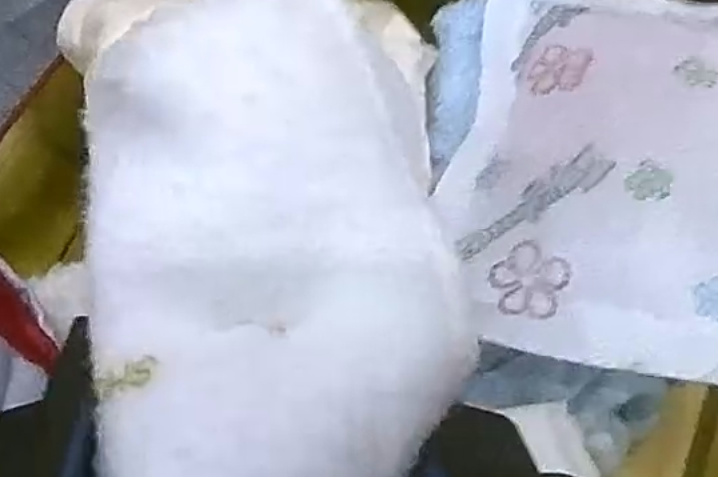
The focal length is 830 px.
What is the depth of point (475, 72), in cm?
17.4
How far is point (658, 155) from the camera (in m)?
0.13
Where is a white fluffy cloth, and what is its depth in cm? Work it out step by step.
Pixel: (282, 319)
Endpoints: (92, 291), (459, 281)
Apparent size = √((459 − 92)² + (291 − 281)²) = 367 px
True size ≈ 4.6 cm
Depth = focal length × true size ÷ apparent size = 830 × 4.6 ÷ 367 = 10.4 cm
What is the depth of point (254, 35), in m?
0.12
